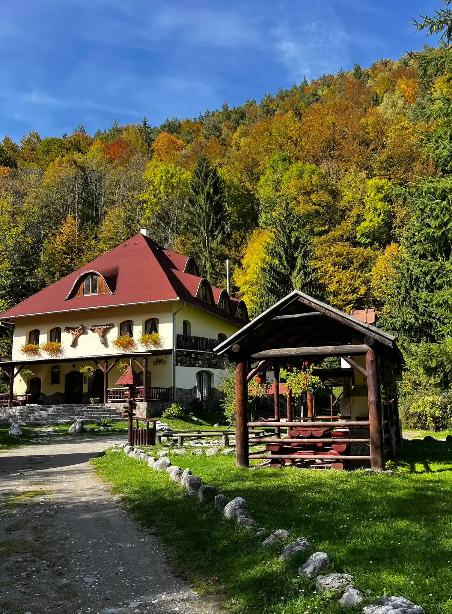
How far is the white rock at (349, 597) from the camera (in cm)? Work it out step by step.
Endpoints: (355, 587), (345, 606)
Physical span ≈ 16.6 cm
Apparent span = √((355 − 345)² + (606 − 587)²) = 21 px
Focal length ≈ 500 px
Depth = focal length × physical span / apparent span = 500 × 16.6 / 21 = 395.2 cm
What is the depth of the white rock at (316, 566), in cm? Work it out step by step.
Endpoints: (299, 574), (329, 556)
Physical span ≈ 30.7 cm
Apparent span = √((329 − 299)² + (574 − 556)²) = 35 px
Depth = focal length × physical span / apparent span = 500 × 30.7 / 35 = 438.6 cm
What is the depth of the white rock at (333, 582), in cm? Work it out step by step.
Endpoints: (315, 581), (352, 582)
Physical span ≈ 30.2 cm
Apparent span = √((352 − 315)² + (582 − 581)²) = 37 px
Depth = focal length × physical span / apparent span = 500 × 30.2 / 37 = 408.1 cm
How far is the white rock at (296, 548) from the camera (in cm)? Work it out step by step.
Endpoints: (279, 558), (308, 542)
Physical span ≈ 32.1 cm
Apparent span = √((308 − 279)² + (558 − 542)²) = 33 px
Depth = focal length × physical span / apparent span = 500 × 32.1 / 33 = 486.4 cm
